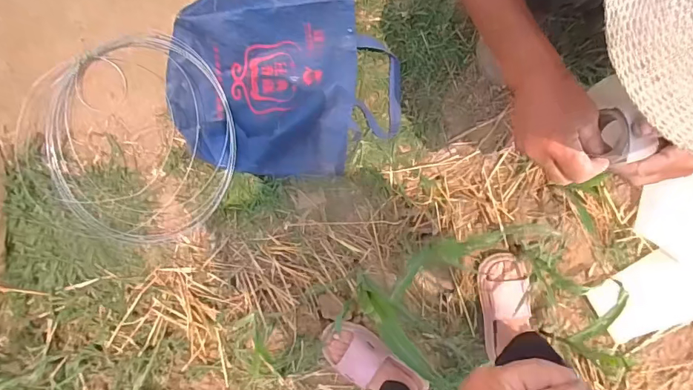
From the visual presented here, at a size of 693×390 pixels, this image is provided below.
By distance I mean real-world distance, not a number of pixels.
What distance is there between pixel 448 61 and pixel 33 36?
839 millimetres

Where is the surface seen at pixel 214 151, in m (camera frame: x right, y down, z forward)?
(-0.248, -0.082, 0.833)

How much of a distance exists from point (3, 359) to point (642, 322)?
1443 millimetres

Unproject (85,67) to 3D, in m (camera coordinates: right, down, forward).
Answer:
(-0.517, -0.255, 0.883)

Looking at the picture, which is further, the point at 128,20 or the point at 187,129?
the point at 128,20

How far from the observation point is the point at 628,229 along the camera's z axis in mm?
948

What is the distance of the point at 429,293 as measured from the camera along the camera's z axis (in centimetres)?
97.9

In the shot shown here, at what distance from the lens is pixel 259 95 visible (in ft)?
2.797

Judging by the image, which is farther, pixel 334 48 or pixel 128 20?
pixel 128 20

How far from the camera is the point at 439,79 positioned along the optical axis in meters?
0.883

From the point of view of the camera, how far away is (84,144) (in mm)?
918

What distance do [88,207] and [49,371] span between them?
0.382 metres

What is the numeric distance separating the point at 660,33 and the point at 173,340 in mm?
1023

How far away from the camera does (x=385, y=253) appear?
959mm

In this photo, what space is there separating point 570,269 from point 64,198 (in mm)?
1093

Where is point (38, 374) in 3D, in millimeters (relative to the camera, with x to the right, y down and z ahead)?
(-662, 385, 975)

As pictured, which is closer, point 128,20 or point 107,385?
point 128,20

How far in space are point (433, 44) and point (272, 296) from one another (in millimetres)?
625

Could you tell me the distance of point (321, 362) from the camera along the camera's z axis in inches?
39.57

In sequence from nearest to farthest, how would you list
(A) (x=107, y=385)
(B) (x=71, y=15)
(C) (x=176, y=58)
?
(C) (x=176, y=58) < (B) (x=71, y=15) < (A) (x=107, y=385)

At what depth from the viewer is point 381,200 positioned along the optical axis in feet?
3.043

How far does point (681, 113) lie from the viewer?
0.273 meters

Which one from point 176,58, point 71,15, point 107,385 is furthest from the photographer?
point 107,385
